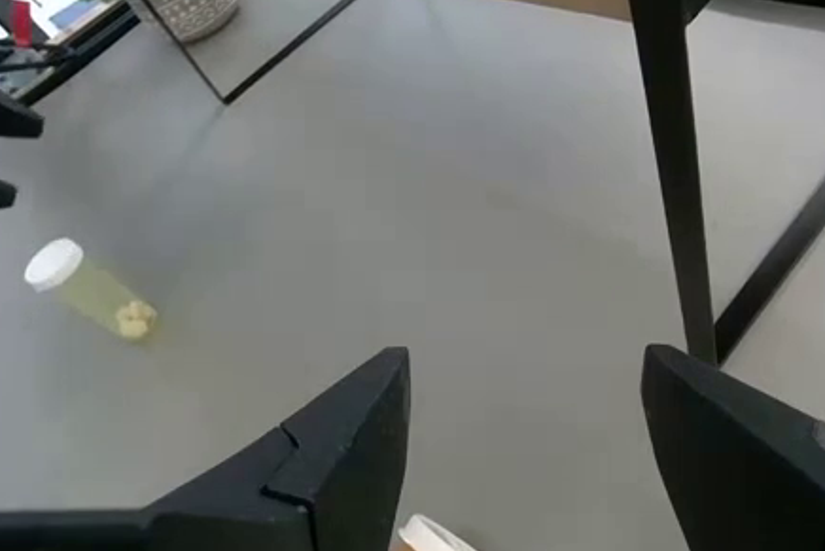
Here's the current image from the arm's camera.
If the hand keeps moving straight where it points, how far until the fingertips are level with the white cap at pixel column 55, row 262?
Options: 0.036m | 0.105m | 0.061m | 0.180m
0.180m
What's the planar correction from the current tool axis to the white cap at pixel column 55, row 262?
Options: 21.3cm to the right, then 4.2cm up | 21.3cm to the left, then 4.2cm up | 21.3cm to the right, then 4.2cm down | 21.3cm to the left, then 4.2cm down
21.3cm to the left, then 4.2cm down
